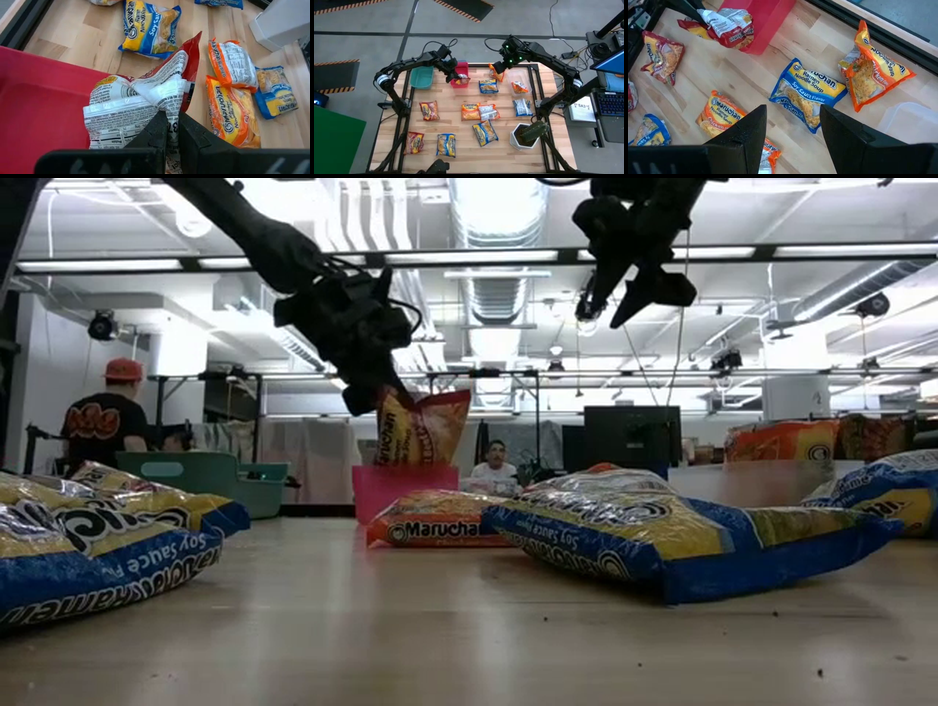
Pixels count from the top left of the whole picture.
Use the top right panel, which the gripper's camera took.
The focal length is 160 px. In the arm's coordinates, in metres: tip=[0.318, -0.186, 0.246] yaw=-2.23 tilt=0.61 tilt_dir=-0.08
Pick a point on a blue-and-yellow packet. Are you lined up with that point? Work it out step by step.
Blue-and-yellow packet: at (807, 94)
Spot straight below the gripper: (828, 110)
Offset right in the picture ≈ -0.036 m
Offset up in the picture ≈ 0.033 m
Picture right, in the arm's axes = (cos(yaw), sin(yaw)) = (cos(-2.23), sin(-2.23)) = (-0.612, -0.790)
Picture up, in the arm's axes = (-sin(yaw), cos(yaw)) = (0.790, -0.612)
Move = offset right × picture right + offset up × picture up = -0.036 × (-0.612, -0.790) + 0.033 × (0.790, -0.612) = (0.048, 0.008) m
New position = tip + move = (0.318, -0.186) + (0.048, 0.008) = (0.366, -0.178) m
Length of the move = √(0.048² + 0.008²) = 0.049 m
Lined up (within 0.02 m)? 0.049 ≥ 0.02, so no
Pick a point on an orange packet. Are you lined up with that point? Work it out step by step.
Orange packet: at (873, 65)
Spot straight below the gripper: (828, 110)
Offset right in the picture ≈ 0.078 m
Offset up in the picture ≈ 0.074 m
Picture right, in the arm's axes = (cos(yaw), sin(yaw)) = (cos(-2.23), sin(-2.23)) = (-0.612, -0.790)
Picture up, in the arm's axes = (-sin(yaw), cos(yaw)) = (0.790, -0.612)
Move = offset right × picture right + offset up × picture up = 0.078 × (-0.612, -0.790) + 0.074 × (0.790, -0.612) = (0.011, -0.107) m
New position = tip + move = (0.318, -0.186) + (0.011, -0.107) = (0.329, -0.293) m
Length of the move = √(0.011² + (-0.107)²) = 0.108 m
Lined up (within 0.02 m)? 0.108 ≥ 0.02, so no
